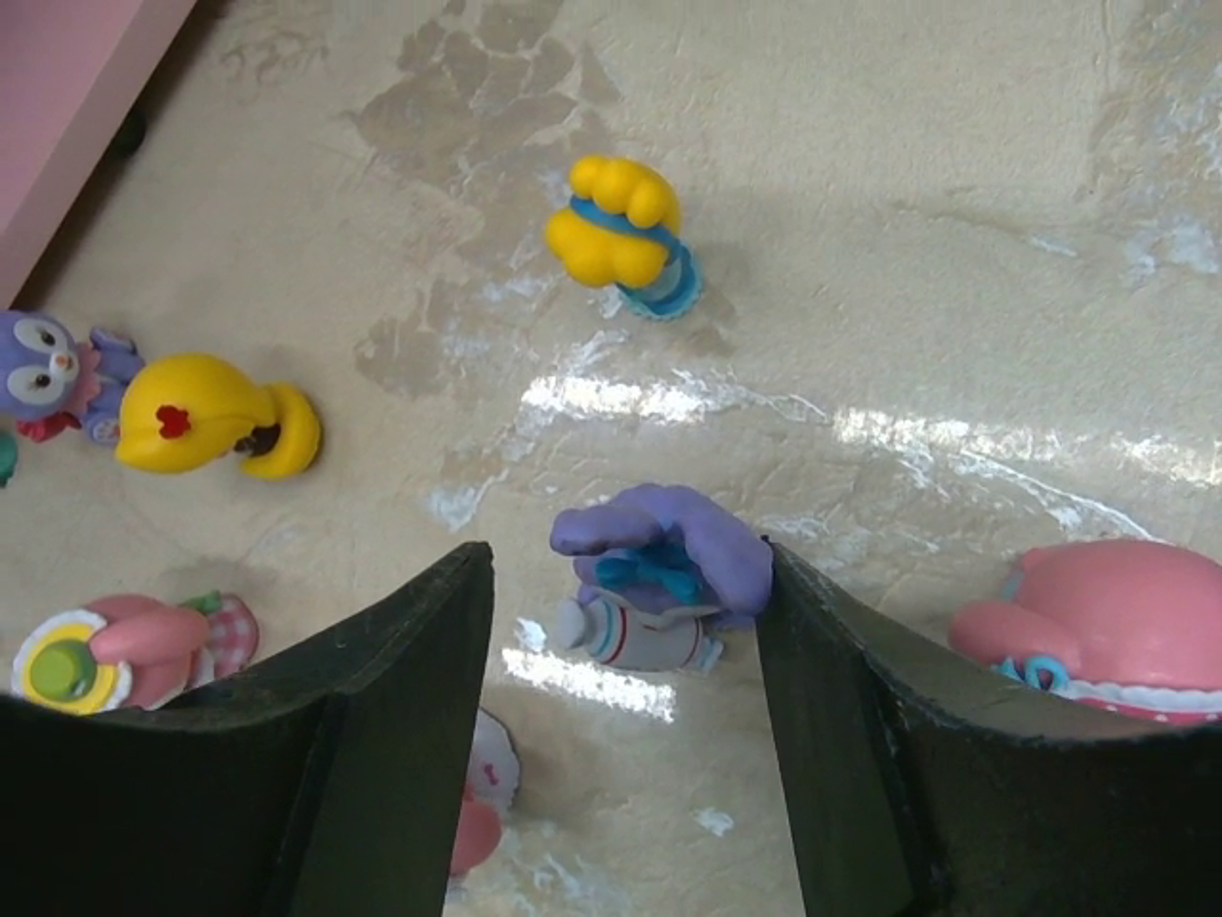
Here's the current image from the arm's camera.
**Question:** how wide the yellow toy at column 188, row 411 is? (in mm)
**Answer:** Roughly 28 mm.

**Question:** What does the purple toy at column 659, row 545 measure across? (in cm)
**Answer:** Close to 4.0 cm.

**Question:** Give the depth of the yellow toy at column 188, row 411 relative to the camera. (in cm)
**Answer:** Somewhere near 20.5 cm.

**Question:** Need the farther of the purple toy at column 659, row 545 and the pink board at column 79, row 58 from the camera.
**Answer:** The pink board, it's more distant.

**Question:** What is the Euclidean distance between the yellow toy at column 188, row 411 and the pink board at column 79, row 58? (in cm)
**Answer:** I'd say 17.1 cm.

